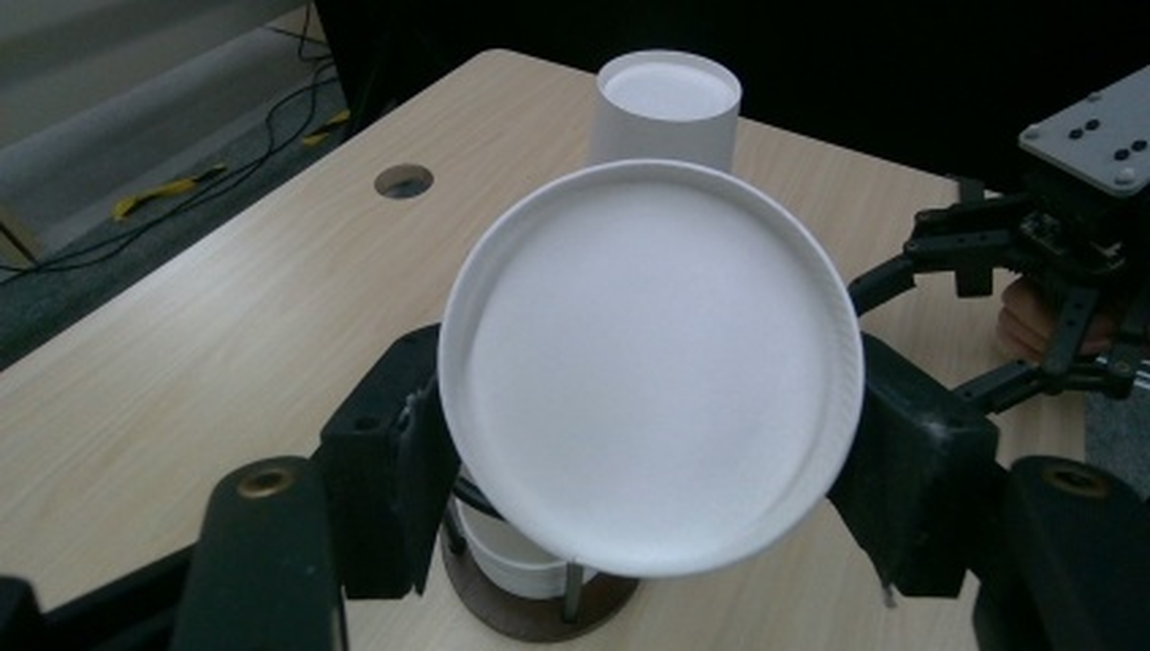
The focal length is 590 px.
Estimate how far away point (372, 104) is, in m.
1.358
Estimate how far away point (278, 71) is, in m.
1.812
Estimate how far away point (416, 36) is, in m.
1.212
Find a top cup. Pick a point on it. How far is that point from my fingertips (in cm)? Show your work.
Where the fingertips would meet: at (626, 364), depth ~ 11.4 cm
Top cup: at (668, 90), depth ~ 21.3 cm
Forward = object depth - fingertip depth = 21.3 - 11.4 = 9.9 cm
Right of the fingertips ~ 2.4 cm
Down from the fingertips ~ -9.3 cm
Straight-line distance = sqrt(forward**2 + right**2 + down**2) = sqrt(9.9**2 + 2.4**2 + (-9.3)**2) = 13.8 cm
